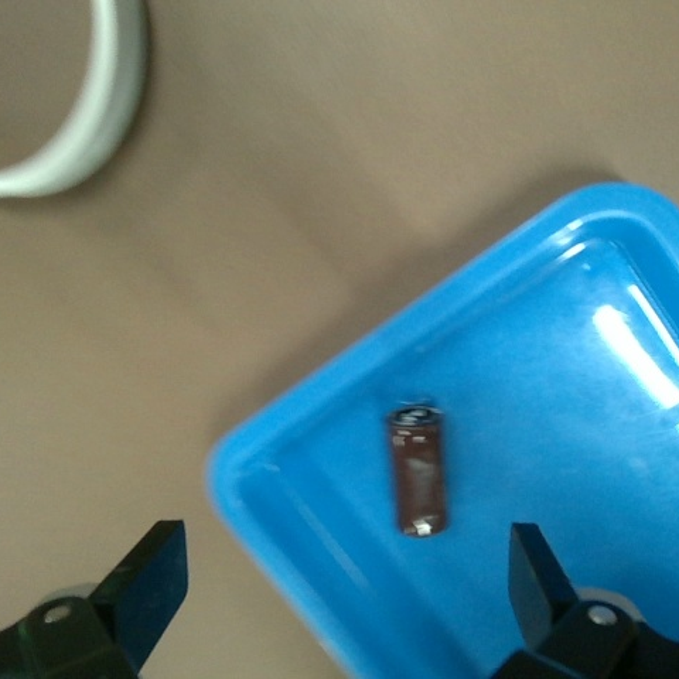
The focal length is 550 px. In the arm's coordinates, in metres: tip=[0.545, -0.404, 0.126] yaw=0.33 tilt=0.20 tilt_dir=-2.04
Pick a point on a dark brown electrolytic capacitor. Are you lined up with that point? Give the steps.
Dark brown electrolytic capacitor: at (413, 427)
Where the gripper would land: (393, 422)
Error right in the image: about 0.010 m
Error up in the image: about -0.001 m
Image right, in the arm's axes = (cos(yaw), sin(yaw)) = (cos(0.33), sin(0.33)) = (0.946, 0.324)
Image up, in the arm's axes = (-sin(yaw), cos(yaw)) = (-0.324, 0.946)
Move = error right * image right + error up * image up = 0.010 * (0.946, 0.324) + (-0.001) * (-0.324, 0.946) = (0.010, 0.002) m
New position = tip + move = (0.545, -0.404) + (0.010, 0.002) = (0.555, -0.402) m
Distance to move = sqrt(0.010^2 + 0.002^2) = 0.010 m
Lined up (within 0.02 m)? 0.010 < 0.02, so yes
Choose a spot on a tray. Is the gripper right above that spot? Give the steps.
Tray: at (624, 413)
Where the gripper would land: (393, 422)
Error right in the image: about 0.113 m
Error up in the image: about 0.002 m
Image right, in the arm's axes = (cos(yaw), sin(yaw)) = (cos(0.33), sin(0.33)) = (0.946, 0.324)
Image up, in the arm's axes = (-sin(yaw), cos(yaw)) = (-0.324, 0.946)
Move = error right * image right + error up * image up = 0.113 * (0.946, 0.324) + 0.002 * (-0.324, 0.946) = (0.106, 0.039) m
New position = tip + move = (0.545, -0.404) + (0.106, 0.039) = (0.651, -0.365) m
Distance to move = sqrt(0.106^2 + 0.039^2) = 0.113 m
Lined up (within 0.02 m)? 0.113 >= 0.02, so no
